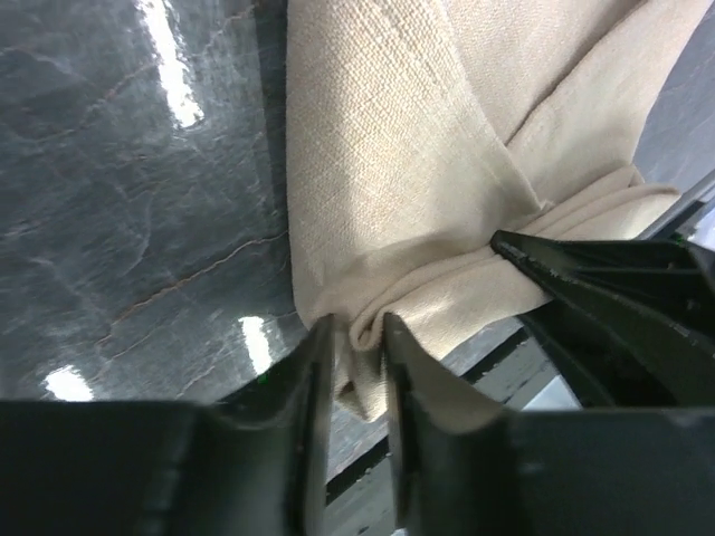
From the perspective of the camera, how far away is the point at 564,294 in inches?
6.84

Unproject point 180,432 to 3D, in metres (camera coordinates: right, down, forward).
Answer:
(-0.014, 0.013, 0.033)

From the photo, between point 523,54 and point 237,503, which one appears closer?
point 237,503

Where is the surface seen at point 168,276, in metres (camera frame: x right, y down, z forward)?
(-0.051, 0.002, 0.113)

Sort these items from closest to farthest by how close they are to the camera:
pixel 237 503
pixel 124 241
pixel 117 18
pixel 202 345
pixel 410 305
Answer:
pixel 237 503
pixel 117 18
pixel 124 241
pixel 202 345
pixel 410 305

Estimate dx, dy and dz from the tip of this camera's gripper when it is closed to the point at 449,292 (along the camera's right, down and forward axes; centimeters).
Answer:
(3.3, -1.0, 1.1)

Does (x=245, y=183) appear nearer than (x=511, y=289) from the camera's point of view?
Yes

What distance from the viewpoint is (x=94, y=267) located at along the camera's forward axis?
100 millimetres

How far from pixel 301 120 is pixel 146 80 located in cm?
3.6

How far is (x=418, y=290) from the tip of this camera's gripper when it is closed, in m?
0.024

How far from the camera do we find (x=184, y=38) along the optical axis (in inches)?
3.52

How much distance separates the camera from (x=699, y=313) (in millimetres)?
157

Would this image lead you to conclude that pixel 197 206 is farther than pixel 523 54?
No

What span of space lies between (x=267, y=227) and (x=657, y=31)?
0.207 meters

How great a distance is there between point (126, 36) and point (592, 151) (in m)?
0.220

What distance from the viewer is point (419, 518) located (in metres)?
0.065

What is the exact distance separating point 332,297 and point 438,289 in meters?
0.040

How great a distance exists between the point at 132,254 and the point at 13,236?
0.075 ft

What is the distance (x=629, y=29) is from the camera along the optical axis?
18.7cm

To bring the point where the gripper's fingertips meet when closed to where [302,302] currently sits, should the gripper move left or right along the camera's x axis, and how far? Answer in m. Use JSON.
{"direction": "left", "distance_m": 0.018}

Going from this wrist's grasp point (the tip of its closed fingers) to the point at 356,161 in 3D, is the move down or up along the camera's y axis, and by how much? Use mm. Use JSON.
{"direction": "up", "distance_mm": 48}

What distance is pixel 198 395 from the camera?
140 mm

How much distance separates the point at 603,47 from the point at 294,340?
175mm

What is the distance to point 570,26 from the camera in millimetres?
168

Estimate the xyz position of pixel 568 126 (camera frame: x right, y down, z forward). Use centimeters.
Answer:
(9.3, -6.5, 19.8)

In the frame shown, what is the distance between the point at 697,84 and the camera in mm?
307

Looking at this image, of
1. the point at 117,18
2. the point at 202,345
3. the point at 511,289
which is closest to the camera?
the point at 117,18
